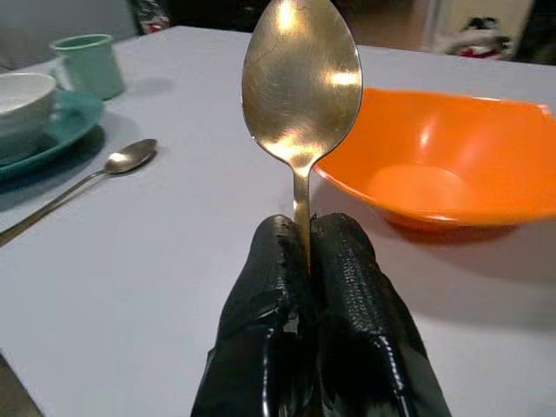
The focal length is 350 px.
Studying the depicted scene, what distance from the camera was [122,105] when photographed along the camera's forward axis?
47.5 centimetres

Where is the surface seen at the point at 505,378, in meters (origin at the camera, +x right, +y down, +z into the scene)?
(0.111, 0.085, 0.172)

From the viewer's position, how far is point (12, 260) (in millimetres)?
252

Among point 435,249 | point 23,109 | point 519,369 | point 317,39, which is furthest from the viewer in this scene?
point 23,109

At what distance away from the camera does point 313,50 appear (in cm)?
11.7

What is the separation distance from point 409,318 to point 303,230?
1.54 inches

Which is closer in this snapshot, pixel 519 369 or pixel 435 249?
pixel 519 369

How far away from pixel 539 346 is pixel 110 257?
0.267 meters

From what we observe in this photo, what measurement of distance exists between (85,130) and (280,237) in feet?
1.225

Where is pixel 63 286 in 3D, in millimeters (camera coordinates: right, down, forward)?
(-142, 54, 231)

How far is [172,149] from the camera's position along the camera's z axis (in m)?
0.372

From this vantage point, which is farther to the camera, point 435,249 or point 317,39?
point 435,249

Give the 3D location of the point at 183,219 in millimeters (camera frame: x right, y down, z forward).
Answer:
(-75, 12, 279)

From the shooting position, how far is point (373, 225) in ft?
0.855

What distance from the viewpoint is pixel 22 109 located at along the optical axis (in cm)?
34.4

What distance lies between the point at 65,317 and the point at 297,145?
7.40 inches

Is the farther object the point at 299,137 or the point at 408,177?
the point at 408,177

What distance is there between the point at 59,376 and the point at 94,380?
20mm

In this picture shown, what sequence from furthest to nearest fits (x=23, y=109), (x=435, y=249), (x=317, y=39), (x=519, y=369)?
(x=23, y=109) → (x=435, y=249) → (x=519, y=369) → (x=317, y=39)

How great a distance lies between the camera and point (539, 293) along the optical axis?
21.0cm

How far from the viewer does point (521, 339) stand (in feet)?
0.615

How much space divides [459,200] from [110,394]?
0.877 ft

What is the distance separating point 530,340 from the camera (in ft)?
0.613
